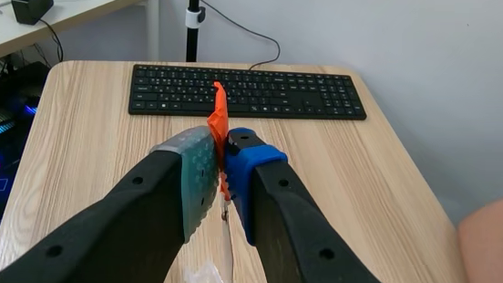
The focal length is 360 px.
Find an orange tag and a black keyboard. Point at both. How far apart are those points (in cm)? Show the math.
Orange tag: at (220, 131), depth ≈ 12.6 cm
Black keyboard: at (170, 90), depth ≈ 60.3 cm
Difference across the image ≈ 14.9 cm
Depth difference = 60.3 − 12.6 = 47.7 cm
Straight-line distance = √(difference across the image² + depth difference²) = √(14.9² + 47.7²) = 50.0 cm
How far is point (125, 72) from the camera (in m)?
0.639
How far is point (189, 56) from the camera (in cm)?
74.0
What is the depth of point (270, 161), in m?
0.102
